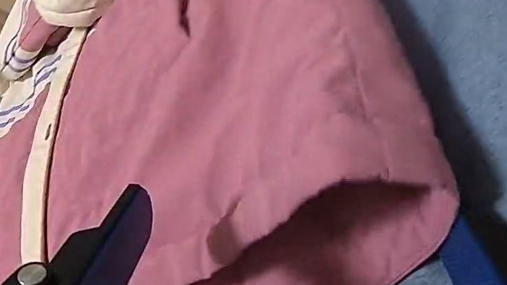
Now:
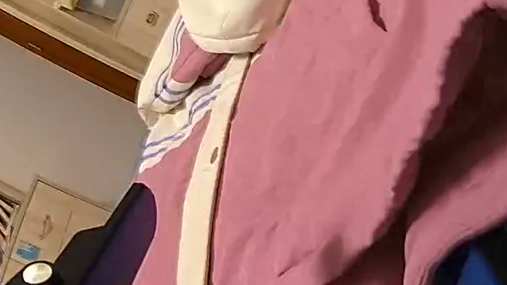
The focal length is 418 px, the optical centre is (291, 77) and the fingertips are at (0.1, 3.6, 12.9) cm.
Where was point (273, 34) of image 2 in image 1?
[106, 10]
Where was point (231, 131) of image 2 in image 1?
[63, 108]
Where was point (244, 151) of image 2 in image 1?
[71, 132]
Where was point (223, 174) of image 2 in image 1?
[54, 153]
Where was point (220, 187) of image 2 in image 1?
[51, 166]
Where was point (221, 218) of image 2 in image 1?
[52, 198]
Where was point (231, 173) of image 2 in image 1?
[60, 153]
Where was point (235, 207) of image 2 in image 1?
[61, 189]
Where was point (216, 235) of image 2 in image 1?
[49, 215]
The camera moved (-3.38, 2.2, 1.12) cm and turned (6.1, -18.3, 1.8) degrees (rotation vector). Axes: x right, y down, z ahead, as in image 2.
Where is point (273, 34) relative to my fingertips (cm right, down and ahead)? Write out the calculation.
Same point in image 1: (106, 10)
Lens distortion: too large to triangulate
Depth by eye ≈ 37.5 cm
Right of the camera = (x − centre x) × depth ÷ focal length = (273 − 291) × 37.5 ÷ 418 = -1.6 cm
Down from the camera = (y − centre y) × depth ÷ focal length = (34 − 77) × 37.5 ÷ 418 = -3.9 cm
From the fingertips = (right, down, depth) − fingertips = (-1.6, -3.9, 37.5) − (0.1, 3.6, 12.9) = (-1.7, -7.5, 24.6) cm
Between the fingers? no
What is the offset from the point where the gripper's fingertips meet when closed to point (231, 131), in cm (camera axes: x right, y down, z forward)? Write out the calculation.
Same point in image 1: (63, 108)
Lens distortion: too large to triangulate
Depth by eye ≈ 33.4 cm
Right of the camera = (x − centre x) × depth ÷ focal length = (231 − 291) × 33.4 ÷ 418 = -4.8 cm
Down from the camera = (y − centre y) × depth ÷ focal length = (131 − 77) × 33.4 ÷ 418 = 4.3 cm
From the fingertips = (right, down, depth) − fingertips = (-4.8, 4.3, 33.4) − (0.1, 3.6, 12.9) = (-4.9, 0.7, 20.5) cm
Between the fingers? no
